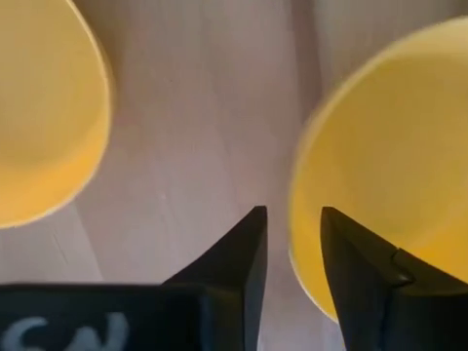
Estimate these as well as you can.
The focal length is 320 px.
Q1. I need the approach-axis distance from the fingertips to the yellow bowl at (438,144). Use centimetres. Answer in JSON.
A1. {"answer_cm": 7.2}

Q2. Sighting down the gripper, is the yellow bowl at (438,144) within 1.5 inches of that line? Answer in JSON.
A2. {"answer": false}

